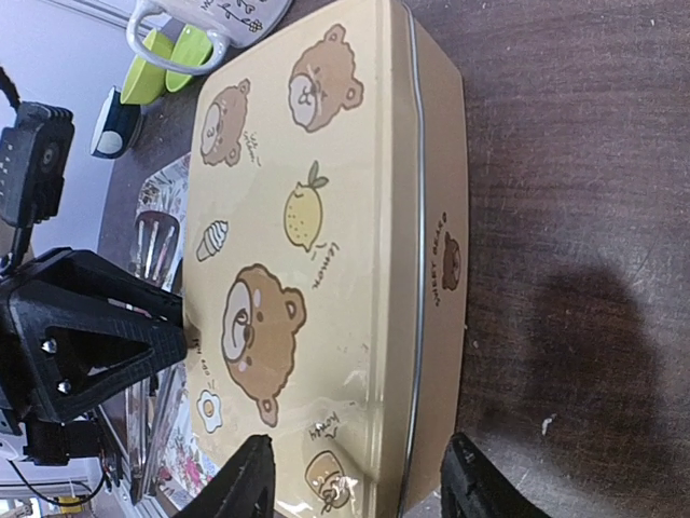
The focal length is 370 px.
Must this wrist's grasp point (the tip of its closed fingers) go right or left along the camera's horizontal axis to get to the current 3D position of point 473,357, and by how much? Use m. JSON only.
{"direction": "right", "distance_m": 0.045}

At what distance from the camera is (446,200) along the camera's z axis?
11.9 centimetres

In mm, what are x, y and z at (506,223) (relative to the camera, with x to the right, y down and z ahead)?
(58, -12, 128)

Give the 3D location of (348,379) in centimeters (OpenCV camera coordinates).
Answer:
(0.0, 3.4, 9.8)

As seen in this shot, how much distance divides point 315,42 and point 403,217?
0.07 metres

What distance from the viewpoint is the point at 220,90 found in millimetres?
153

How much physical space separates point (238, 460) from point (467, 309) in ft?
0.32

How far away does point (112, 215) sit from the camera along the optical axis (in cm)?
51.0

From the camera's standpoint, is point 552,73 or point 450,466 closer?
point 450,466

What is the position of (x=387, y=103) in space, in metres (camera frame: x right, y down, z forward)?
(0.010, -0.043, 0.095)

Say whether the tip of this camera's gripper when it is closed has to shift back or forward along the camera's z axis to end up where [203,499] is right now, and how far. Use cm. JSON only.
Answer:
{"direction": "back", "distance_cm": 3.3}

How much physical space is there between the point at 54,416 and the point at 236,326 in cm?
10.5

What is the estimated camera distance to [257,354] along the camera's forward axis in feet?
0.40

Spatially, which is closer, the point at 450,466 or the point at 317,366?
the point at 450,466

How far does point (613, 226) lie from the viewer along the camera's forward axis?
0.334 feet

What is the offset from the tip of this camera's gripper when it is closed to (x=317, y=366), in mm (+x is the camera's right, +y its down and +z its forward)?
(-11, -22, 13)

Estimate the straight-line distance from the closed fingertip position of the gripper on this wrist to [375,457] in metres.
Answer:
0.006

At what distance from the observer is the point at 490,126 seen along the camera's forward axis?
13.6 centimetres

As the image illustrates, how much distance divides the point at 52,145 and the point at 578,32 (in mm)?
231

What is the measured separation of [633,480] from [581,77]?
149 millimetres

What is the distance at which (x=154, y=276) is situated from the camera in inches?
12.00

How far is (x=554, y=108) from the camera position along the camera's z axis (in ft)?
0.39

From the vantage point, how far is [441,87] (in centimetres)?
12.1

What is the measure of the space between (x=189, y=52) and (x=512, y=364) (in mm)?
461
